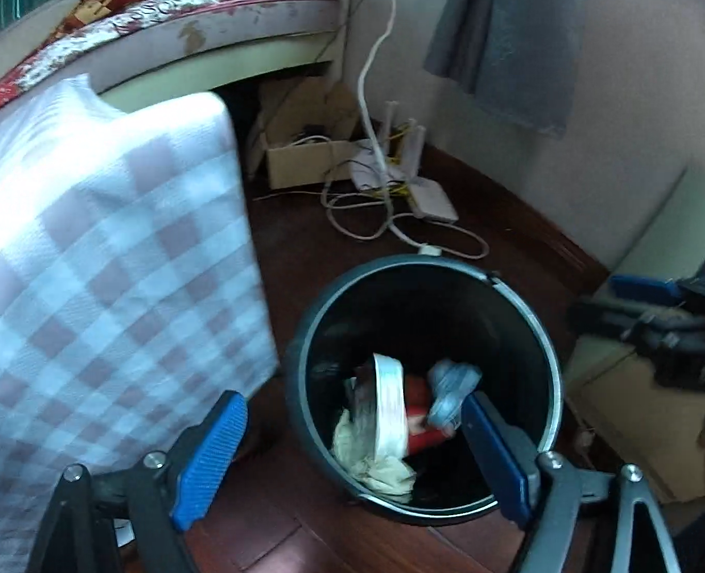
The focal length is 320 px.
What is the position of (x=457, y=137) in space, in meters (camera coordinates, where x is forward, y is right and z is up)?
(0.733, 0.274, 0.396)

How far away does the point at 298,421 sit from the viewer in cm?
20.5

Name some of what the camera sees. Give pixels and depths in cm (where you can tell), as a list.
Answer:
- red packet [419,439]: 33.6 cm
- checked cloth [86,269]: 7.1 cm
- black round trash bin [540,330]: 26.6 cm
- white paper cup [391,402]: 32.9 cm
- crumpled grey-blue wad [450,388]: 33.7 cm
- cabinet [643,424]

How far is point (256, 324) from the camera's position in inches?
6.79

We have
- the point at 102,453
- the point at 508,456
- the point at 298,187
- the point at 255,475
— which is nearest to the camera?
the point at 508,456

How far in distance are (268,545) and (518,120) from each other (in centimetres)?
76.3

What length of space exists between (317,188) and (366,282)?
523 mm

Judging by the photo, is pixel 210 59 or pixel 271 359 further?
pixel 210 59

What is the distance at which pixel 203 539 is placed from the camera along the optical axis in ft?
0.980

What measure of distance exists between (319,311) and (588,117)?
677 mm

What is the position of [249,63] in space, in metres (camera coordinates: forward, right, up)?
(0.595, -0.245, 0.546)

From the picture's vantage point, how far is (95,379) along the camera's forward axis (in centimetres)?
9.1

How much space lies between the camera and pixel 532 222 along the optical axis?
0.695 m

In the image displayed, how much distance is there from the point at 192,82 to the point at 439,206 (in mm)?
639

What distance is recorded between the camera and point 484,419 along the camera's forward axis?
88 mm

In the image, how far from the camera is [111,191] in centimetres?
6.7

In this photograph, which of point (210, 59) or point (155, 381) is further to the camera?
point (210, 59)

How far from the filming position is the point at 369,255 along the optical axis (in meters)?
0.632
